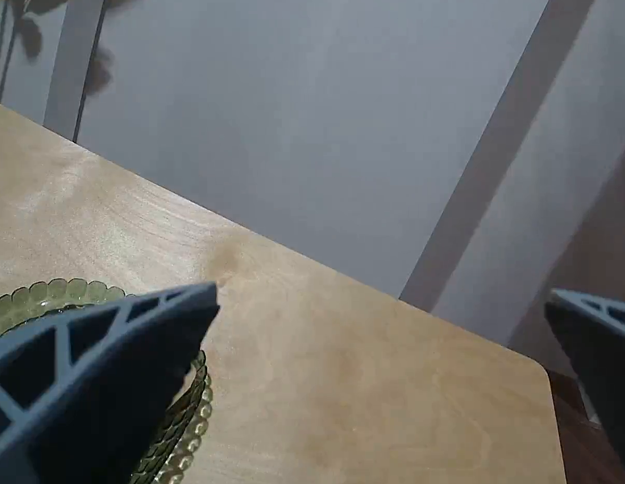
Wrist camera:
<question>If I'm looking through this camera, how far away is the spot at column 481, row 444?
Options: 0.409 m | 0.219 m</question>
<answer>0.409 m</answer>
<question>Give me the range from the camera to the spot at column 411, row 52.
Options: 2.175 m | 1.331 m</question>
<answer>1.331 m</answer>
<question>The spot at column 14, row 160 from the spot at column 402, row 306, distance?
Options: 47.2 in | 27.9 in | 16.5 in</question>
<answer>16.5 in</answer>
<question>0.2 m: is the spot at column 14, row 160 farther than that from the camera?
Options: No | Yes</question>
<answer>Yes</answer>
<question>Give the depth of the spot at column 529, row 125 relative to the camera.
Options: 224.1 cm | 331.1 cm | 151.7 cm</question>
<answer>151.7 cm</answer>
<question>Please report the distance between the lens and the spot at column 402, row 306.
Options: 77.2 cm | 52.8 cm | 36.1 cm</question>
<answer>52.8 cm</answer>
